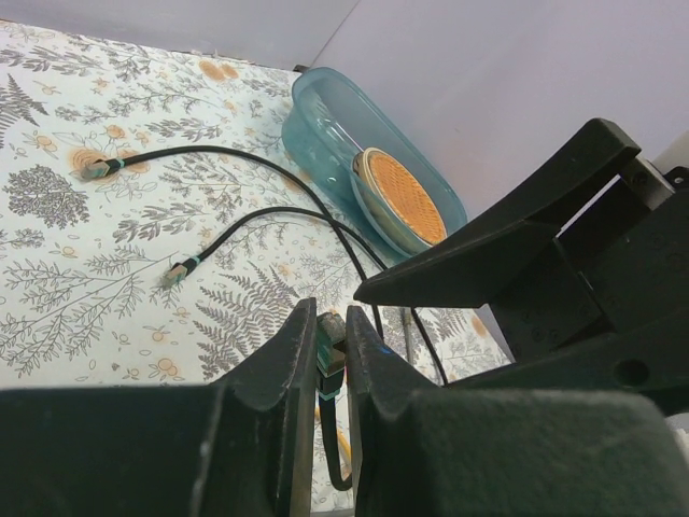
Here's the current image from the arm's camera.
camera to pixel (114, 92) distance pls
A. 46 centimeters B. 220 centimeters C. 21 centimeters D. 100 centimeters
A.
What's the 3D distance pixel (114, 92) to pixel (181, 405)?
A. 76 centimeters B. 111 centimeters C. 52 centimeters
C.
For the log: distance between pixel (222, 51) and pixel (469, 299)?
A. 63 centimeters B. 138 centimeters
A.
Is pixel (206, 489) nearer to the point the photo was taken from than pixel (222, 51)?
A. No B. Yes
B.
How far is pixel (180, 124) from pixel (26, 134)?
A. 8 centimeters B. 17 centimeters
B.
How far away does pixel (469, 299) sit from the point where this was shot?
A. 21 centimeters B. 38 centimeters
A.
